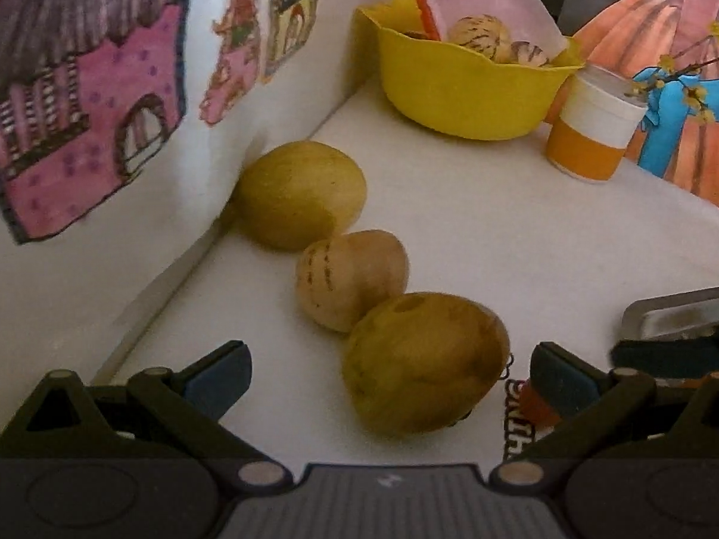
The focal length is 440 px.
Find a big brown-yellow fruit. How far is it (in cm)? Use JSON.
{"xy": [426, 370], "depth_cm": 13.7}
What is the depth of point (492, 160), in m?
0.384
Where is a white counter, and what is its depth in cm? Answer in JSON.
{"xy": [507, 230], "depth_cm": 29.7}
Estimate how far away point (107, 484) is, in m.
0.048
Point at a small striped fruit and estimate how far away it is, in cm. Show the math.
Pixel: (352, 287)
Edge pixels: (301, 310), (397, 239)
Size in the image = sqrt((397 - 301)**2 + (310 - 239)**2) = 119 px
Physical size ~ 5.0 cm
Distance from the camera = focal length * physical size / size in the image = 440 * 5.0 / 119 = 18.5 cm
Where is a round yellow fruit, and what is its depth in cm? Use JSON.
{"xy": [298, 195], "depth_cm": 20.5}
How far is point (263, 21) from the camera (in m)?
0.168
